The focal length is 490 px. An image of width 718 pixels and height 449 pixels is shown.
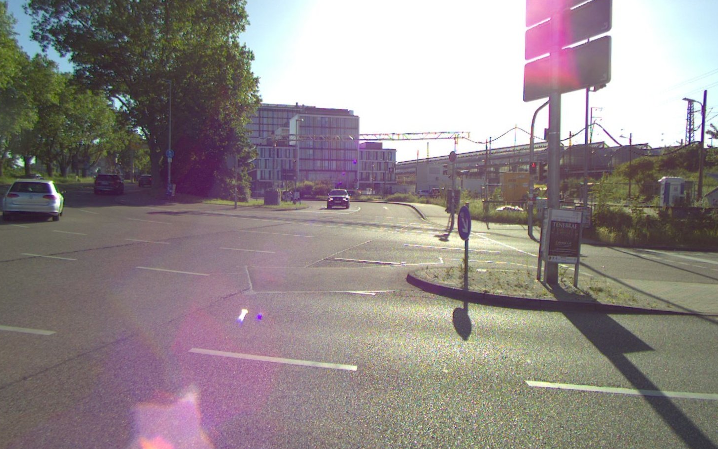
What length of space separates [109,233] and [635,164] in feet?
200

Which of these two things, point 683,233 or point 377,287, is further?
point 683,233

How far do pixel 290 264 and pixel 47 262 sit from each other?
429 centimetres

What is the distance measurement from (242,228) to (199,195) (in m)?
26.3

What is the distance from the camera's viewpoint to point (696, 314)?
7084 millimetres

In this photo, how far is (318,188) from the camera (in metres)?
77.1

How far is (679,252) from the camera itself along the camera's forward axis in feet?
54.0

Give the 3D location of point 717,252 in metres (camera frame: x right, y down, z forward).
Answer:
(11.95, 0.88, 17.34)

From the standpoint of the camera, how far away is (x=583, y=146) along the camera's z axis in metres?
22.4

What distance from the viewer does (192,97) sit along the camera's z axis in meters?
39.2

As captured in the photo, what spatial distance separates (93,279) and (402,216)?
73.7 ft

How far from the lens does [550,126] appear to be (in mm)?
8584

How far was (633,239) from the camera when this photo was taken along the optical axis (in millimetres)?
19978

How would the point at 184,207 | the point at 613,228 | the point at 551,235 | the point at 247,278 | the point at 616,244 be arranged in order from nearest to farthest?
the point at 247,278 → the point at 551,235 → the point at 616,244 → the point at 613,228 → the point at 184,207

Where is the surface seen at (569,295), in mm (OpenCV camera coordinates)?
(3089, 994, 7529)

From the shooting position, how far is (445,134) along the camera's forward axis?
122 feet

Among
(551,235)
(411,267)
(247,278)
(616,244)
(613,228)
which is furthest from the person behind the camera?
(613,228)

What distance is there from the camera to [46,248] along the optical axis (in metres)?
9.68

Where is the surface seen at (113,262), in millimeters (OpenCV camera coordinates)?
(-4382, 657, 8419)

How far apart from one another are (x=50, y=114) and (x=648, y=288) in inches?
3347

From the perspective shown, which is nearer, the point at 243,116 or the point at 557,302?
the point at 557,302

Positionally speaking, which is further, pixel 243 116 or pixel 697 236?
pixel 243 116

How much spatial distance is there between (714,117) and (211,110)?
44.3 m
